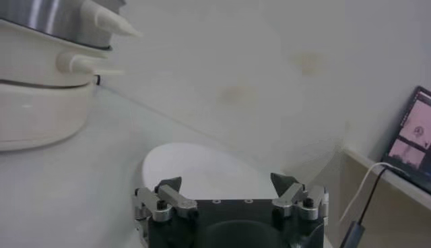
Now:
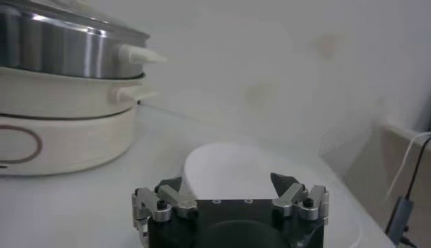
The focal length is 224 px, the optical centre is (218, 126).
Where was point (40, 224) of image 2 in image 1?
out of view
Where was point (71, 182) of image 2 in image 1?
out of view
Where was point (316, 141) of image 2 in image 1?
[281, 157]
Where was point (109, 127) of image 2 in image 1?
[53, 102]
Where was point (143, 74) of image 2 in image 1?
[109, 47]
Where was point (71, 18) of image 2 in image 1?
out of view
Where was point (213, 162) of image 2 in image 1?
[176, 164]
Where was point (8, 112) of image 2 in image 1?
out of view
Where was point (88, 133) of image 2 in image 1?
[20, 103]
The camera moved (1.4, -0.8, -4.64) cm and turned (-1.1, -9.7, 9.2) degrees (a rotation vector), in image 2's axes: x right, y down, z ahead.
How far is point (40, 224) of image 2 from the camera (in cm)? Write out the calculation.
Match in image 1: out of view, so can't triangulate
Depth ≈ 23.5 cm
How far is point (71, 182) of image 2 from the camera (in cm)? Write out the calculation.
Match in image 1: out of view, so can't triangulate
Depth ≈ 30.6 cm
